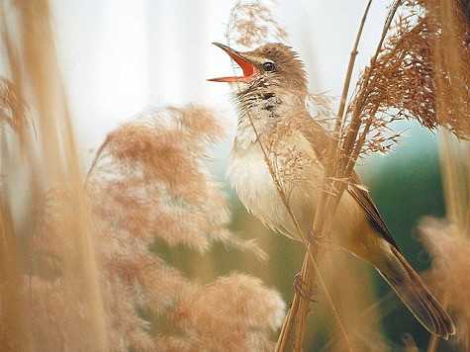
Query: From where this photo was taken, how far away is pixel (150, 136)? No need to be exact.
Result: Approximately 425mm.
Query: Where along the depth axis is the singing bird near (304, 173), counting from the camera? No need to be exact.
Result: Approximately 388mm.
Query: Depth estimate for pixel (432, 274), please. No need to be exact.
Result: Approximately 400mm.
